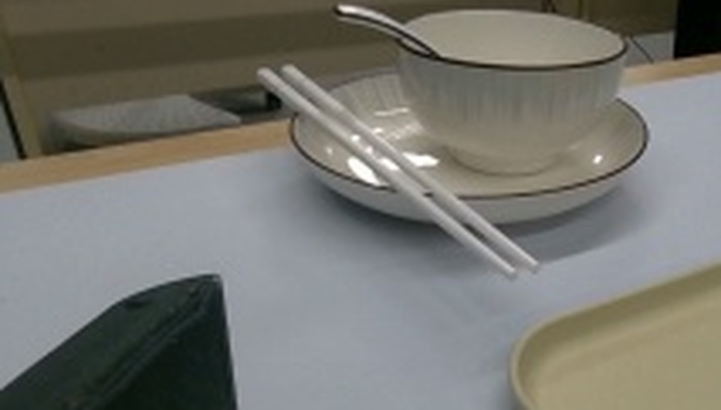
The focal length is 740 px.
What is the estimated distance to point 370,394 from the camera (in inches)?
9.53

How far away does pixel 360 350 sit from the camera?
0.864ft

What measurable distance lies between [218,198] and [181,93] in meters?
1.11

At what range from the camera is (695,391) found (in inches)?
8.81

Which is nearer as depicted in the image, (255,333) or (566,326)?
(566,326)

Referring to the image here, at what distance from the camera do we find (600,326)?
0.25 meters

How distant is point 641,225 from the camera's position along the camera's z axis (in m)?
0.33

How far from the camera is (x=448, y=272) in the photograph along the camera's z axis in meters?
0.30

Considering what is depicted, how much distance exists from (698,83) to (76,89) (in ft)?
3.73

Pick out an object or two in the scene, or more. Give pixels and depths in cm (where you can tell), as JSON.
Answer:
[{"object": "spoon", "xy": [380, 15]}, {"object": "plate", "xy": [455, 184]}, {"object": "bowl", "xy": [516, 83], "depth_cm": 31.6}]

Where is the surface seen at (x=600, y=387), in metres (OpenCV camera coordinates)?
(0.078, 0.060, 0.228)

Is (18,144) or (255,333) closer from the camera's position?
(255,333)

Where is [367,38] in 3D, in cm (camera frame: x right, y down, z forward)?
(2.0, -33.1, 152.3)

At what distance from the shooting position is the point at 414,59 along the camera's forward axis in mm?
341

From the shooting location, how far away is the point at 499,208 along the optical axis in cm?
30.4

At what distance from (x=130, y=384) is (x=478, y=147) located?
0.937 feet

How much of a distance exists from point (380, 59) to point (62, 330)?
1.32 meters

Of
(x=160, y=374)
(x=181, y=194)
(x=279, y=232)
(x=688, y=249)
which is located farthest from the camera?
(x=181, y=194)
